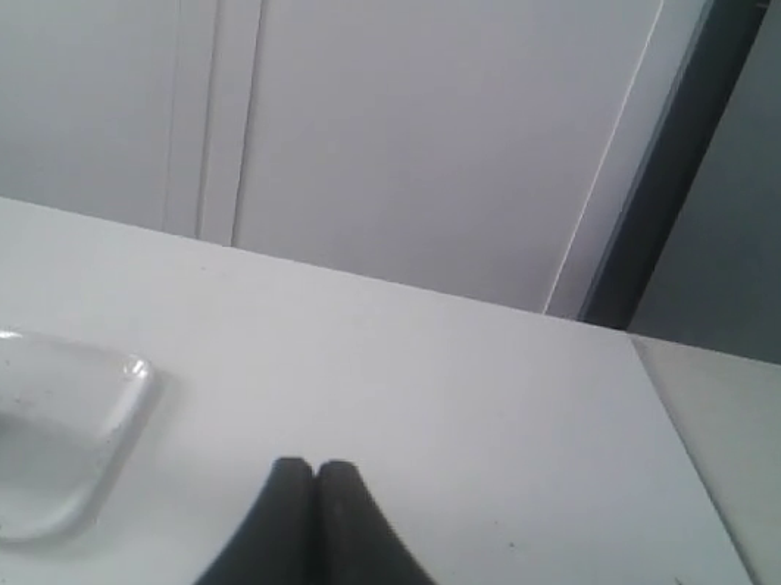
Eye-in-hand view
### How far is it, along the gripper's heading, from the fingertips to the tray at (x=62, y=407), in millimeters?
~352 millimeters

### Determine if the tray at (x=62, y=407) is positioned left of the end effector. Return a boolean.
True

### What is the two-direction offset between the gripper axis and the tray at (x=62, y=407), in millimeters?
Left by 170 millimeters, then down by 161 millimeters

